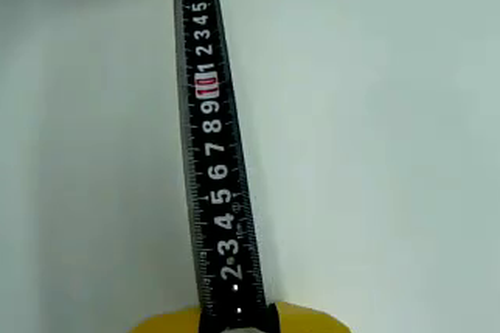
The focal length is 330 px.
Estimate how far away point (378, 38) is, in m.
0.16
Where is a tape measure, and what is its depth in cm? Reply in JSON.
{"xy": [222, 224], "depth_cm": 11.8}
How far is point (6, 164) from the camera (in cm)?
14.3
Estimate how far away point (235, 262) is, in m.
0.11
